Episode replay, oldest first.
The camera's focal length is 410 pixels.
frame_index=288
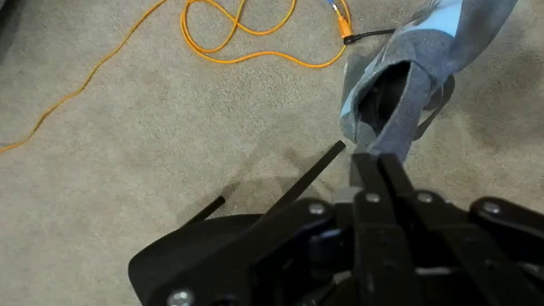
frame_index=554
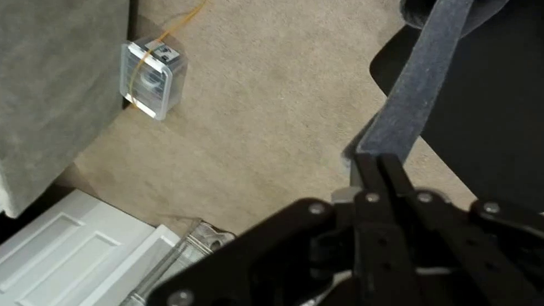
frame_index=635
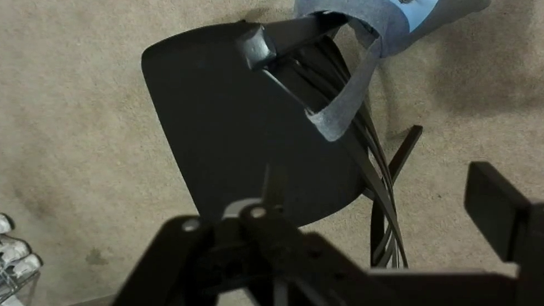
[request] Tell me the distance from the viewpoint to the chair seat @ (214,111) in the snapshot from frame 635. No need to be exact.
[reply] Judging by eye, the chair seat @ (214,111) in the snapshot from frame 635 is 0.8 m from the camera.
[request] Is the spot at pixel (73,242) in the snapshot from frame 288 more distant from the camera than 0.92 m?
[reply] Yes
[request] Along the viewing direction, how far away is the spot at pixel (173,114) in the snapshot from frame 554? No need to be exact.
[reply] The camera sees the spot at pixel (173,114) in the snapshot from frame 554 at a depth of 2.0 m.
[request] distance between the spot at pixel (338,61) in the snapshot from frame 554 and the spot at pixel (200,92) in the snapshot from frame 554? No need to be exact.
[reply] As the crow flies, the spot at pixel (338,61) in the snapshot from frame 554 to the spot at pixel (200,92) in the snapshot from frame 554 is 0.7 m.
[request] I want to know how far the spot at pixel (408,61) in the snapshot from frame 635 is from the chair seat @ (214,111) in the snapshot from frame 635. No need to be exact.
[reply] distance from the spot at pixel (408,61) in the snapshot from frame 635 to the chair seat @ (214,111) in the snapshot from frame 635 is roughly 0.6 m
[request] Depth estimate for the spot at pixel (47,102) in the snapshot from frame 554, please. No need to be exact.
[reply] The depth of the spot at pixel (47,102) in the snapshot from frame 554 is 1.4 m.
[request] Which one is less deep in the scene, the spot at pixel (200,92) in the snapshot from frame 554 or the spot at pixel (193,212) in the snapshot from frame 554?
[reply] Between the spot at pixel (200,92) in the snapshot from frame 554 and the spot at pixel (193,212) in the snapshot from frame 554, the one that comes first in depth is the spot at pixel (200,92) in the snapshot from frame 554.
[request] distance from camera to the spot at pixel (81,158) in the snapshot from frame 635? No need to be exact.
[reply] In camera coordinates, the spot at pixel (81,158) in the snapshot from frame 635 has a depth of 1.8 m.
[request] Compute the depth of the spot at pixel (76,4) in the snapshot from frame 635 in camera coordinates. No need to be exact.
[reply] Relative to the camera, the spot at pixel (76,4) in the snapshot from frame 635 sits at a depth of 1.4 m.
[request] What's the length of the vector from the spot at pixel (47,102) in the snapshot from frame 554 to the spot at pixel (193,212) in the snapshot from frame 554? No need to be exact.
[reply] Measured in 3D, the distance from the spot at pixel (47,102) in the snapshot from frame 554 to the spot at pixel (193,212) in the snapshot from frame 554 is 1.2 m.
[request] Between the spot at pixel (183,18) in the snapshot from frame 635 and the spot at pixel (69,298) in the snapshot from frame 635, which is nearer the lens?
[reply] Of the spot at pixel (69,298) in the snapshot from frame 635 and the spot at pixel (183,18) in the snapshot from frame 635, the one in front from the camera's view is the spot at pixel (183,18) in the snapshot from frame 635.
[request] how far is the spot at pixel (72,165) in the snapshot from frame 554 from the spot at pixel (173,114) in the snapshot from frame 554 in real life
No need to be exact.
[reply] Taking depth into account, the spot at pixel (173,114) in the snapshot from frame 554 and the spot at pixel (72,165) in the snapshot from frame 554 are 1.4 m apart.
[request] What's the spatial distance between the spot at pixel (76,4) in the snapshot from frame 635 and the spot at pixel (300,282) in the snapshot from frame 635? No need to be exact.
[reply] The spot at pixel (76,4) in the snapshot from frame 635 and the spot at pixel (300,282) in the snapshot from frame 635 sit about 1.6 m from each other.
